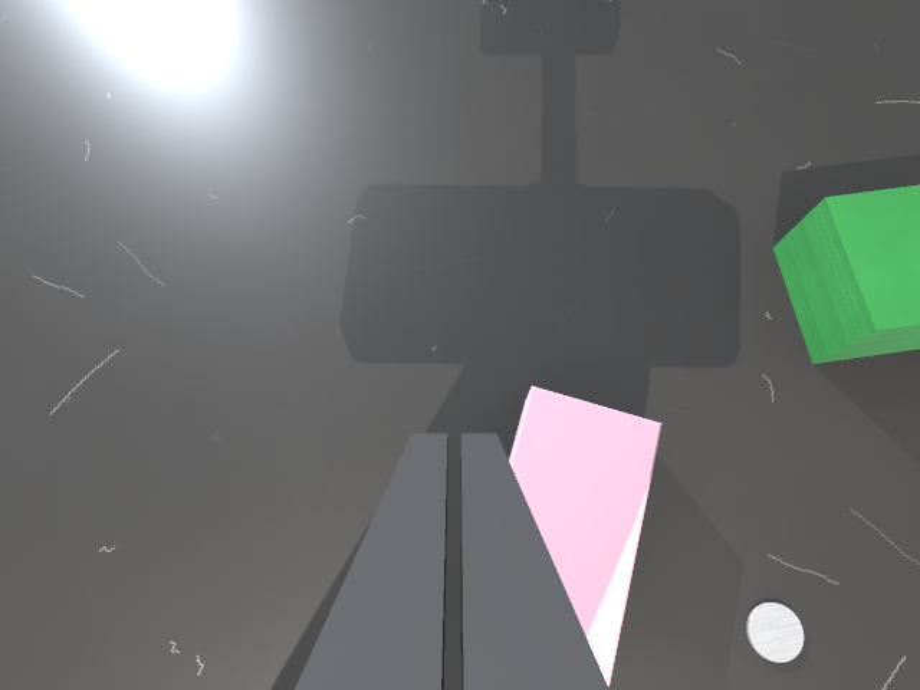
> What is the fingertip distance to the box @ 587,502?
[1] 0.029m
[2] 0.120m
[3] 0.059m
2
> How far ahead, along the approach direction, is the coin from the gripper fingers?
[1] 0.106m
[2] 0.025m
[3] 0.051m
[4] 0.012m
3
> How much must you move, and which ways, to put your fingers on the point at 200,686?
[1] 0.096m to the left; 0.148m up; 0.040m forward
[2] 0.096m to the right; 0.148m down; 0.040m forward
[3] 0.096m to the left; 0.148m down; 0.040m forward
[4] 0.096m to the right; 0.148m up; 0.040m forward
3
